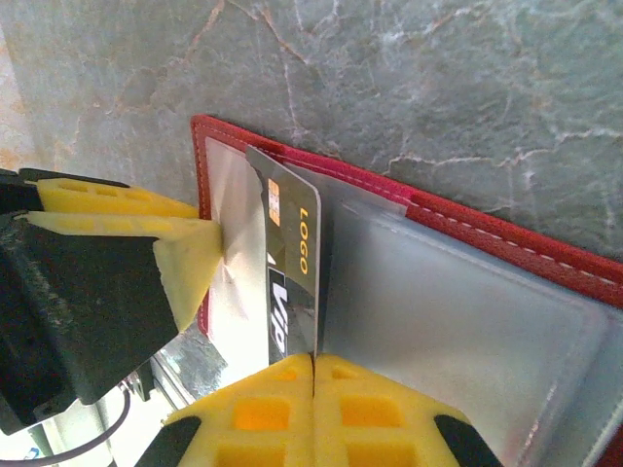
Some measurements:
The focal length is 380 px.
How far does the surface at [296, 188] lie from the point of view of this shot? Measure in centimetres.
9.0 cm
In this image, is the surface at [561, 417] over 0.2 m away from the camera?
No
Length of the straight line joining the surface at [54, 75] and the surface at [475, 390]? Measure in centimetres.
35.9 cm
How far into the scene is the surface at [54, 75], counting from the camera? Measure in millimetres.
297 mm
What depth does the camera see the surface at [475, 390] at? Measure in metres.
0.081 m
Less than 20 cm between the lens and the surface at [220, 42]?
Yes
